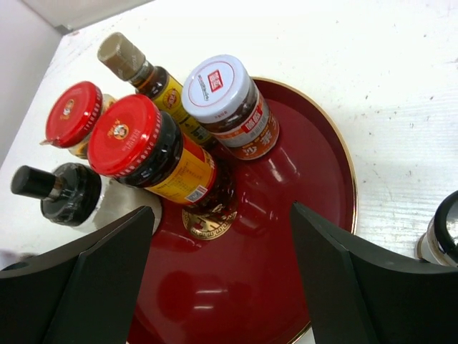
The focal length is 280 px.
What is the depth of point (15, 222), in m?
0.483
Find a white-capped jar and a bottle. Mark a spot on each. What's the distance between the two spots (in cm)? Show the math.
White-capped jar: at (223, 98), depth ≈ 22.4 cm
Bottle: at (118, 54), depth ≈ 21.7 cm
Difference across the image ≈ 8.8 cm
Depth difference = 22.4 − 21.7 = 0.7 cm
Total distance = √(difference across the image² + depth difference²) = √(8.8² + 0.7²) = 8.8 cm
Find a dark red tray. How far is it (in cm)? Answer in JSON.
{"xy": [230, 289], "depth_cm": 26.6}
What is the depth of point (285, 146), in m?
0.293
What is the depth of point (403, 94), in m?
0.259
